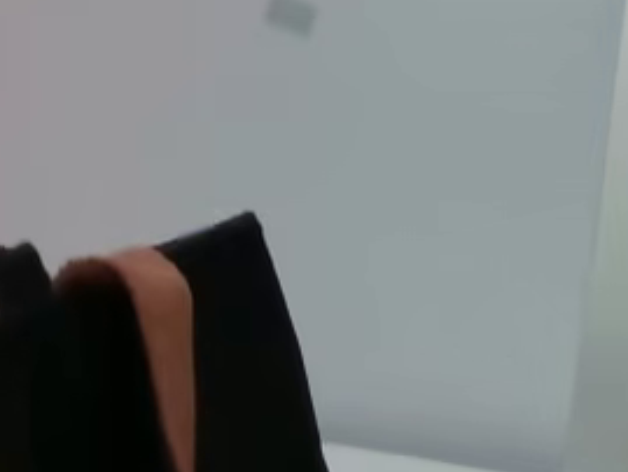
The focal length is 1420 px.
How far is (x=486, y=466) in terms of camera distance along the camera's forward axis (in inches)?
33.09

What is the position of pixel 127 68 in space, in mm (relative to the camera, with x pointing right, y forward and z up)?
(-110, 852, 99)

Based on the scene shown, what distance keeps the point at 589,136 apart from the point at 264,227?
198 mm

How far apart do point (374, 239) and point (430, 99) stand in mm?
89

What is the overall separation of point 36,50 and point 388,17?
21.1 centimetres

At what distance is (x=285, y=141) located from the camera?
33.05 inches

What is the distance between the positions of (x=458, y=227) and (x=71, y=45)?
253mm

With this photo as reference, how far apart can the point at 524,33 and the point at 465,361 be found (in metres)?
0.193

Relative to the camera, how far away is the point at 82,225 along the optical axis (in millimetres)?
864

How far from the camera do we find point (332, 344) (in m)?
0.843

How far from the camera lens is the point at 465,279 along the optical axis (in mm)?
826

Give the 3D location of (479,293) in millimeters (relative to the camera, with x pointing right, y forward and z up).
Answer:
(97, 825, -34)

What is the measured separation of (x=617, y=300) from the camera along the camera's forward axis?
5.447 ft

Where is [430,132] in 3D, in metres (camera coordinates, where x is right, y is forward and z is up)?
(0.068, 0.823, 0.061)

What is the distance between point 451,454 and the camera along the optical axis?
0.834 meters

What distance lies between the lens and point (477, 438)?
82.9cm

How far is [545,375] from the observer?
820 mm
